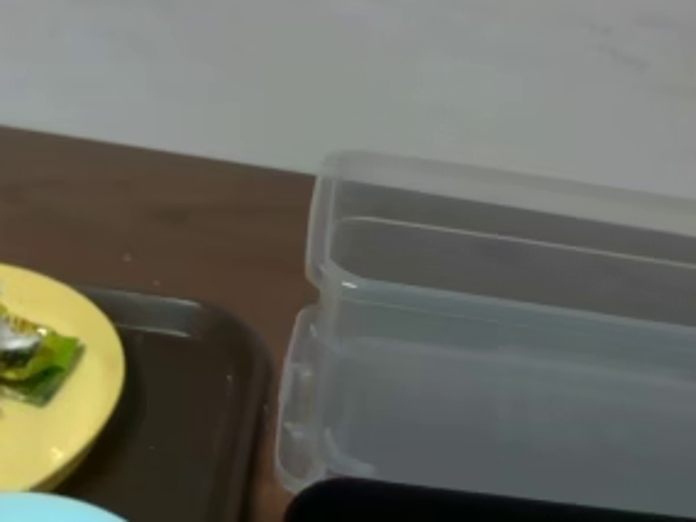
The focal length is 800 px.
Between the surface at (157, 47) and the surface at (426, 45), the distance is 19.4 centimetres.
The surface at (423, 142) has a depth from the camera of 60.5 centimetres.
Measured from the camera, the surface at (76, 132) is 61.6 centimetres away.
Of the two, the surface at (1, 418) and the surface at (157, 47), the one nearest the camera is the surface at (1, 418).
The surface at (477, 376) sits 29.9 centimetres from the camera.
The distance from the camera to the surface at (142, 374) is 37.1 centimetres.
The surface at (426, 45) is at a depth of 57.1 centimetres.
